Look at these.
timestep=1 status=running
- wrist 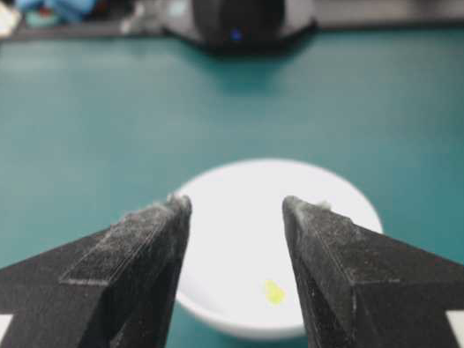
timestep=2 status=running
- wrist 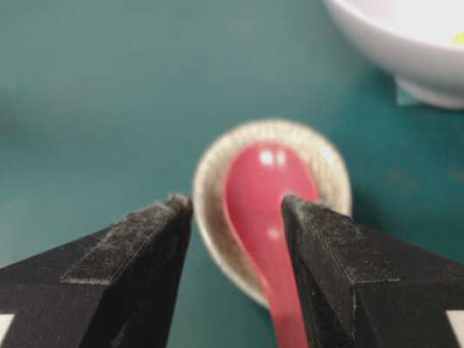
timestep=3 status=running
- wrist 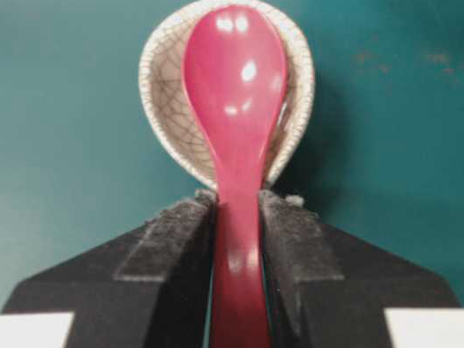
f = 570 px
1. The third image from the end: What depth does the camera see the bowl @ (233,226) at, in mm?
443
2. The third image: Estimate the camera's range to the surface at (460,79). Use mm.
228
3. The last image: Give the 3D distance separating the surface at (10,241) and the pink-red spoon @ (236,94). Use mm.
94
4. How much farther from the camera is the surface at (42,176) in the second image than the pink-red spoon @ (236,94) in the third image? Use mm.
84
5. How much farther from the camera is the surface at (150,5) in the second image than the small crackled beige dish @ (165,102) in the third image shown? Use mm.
159
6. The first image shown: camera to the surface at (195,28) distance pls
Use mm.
724
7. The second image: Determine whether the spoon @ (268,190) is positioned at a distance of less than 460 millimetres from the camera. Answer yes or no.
yes
